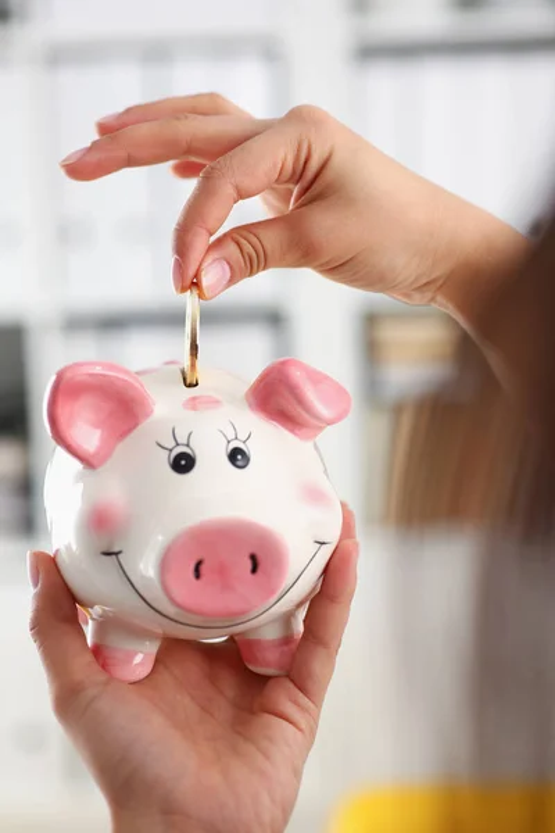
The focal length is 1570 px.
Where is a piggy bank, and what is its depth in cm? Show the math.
Location: (192, 506)
Endpoints: (169, 364), (253, 669)
Apparent size = √((253 - 169)² + (669 - 364)²) = 316 px
Actual size ≈ 9.7 cm
Depth = focal length · actual size / apparent size = 1570 · 9.7 / 316 = 48.2 cm
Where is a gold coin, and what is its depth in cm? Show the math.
Location: (192, 338)
Endpoints: (190, 386), (193, 283)
Apparent size = √((193 - 190)² + (386 - 283)²) = 103 px
Actual size ≈ 3.2 cm
Depth = focal length · actual size / apparent size = 1570 · 3.2 / 103 = 48.8 cm
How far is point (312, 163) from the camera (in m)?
0.553
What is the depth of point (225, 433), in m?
0.482
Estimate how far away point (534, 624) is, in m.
0.352
